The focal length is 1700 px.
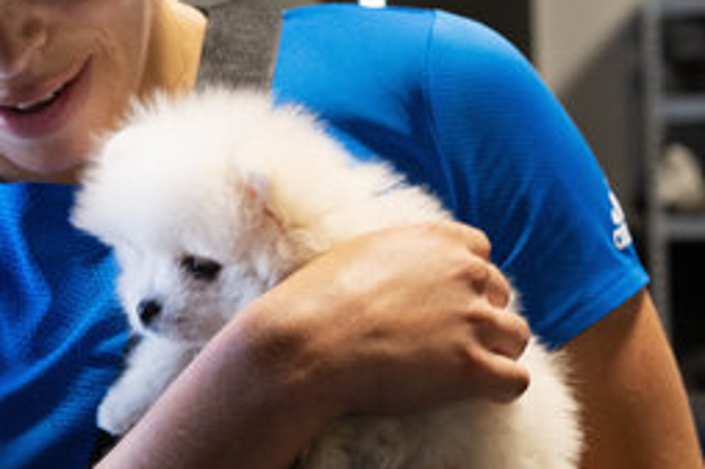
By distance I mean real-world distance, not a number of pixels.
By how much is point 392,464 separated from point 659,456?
9.7 inches

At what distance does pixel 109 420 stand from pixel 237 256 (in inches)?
5.0

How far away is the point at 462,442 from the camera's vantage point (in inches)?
40.5

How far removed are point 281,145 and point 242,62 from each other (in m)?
0.15

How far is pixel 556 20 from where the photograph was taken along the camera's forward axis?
6130 millimetres

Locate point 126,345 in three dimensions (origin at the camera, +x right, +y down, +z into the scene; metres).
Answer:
(-0.15, 0.07, 1.10)

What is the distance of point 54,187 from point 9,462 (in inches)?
7.2

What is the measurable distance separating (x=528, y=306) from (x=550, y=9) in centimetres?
511

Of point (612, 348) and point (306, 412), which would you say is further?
point (612, 348)

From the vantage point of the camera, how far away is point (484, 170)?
1138mm

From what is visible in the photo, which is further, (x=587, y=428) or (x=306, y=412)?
(x=587, y=428)

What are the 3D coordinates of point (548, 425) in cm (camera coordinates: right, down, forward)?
(12, 12, 108)

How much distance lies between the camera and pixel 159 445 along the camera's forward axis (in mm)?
894

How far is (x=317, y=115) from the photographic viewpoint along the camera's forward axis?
115 centimetres

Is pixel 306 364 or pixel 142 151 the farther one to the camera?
pixel 142 151

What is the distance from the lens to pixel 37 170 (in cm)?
114

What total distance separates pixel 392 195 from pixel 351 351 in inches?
8.2

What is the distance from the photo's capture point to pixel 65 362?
109cm

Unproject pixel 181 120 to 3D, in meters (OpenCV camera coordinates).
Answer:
(-0.11, -0.07, 1.09)

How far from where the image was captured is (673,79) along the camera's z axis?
18.8 ft

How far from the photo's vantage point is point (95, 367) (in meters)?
1.09
